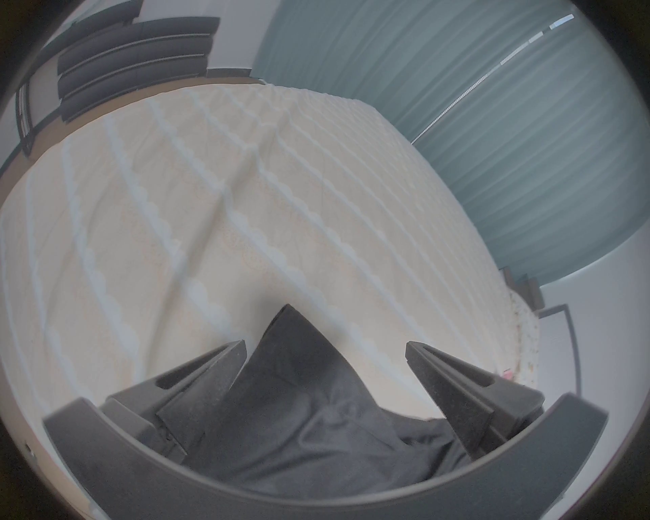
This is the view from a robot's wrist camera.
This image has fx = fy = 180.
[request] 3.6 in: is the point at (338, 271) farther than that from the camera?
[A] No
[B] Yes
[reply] [B]
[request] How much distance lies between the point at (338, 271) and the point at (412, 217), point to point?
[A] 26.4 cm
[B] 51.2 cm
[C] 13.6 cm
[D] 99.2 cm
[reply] [A]
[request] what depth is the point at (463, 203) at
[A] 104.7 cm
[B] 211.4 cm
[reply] [A]
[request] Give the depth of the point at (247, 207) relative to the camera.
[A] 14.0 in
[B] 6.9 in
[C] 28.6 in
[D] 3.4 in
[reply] [B]
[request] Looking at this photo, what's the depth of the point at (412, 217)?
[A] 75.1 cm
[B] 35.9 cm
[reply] [B]
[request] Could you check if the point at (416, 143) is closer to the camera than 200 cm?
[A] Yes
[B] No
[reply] [A]
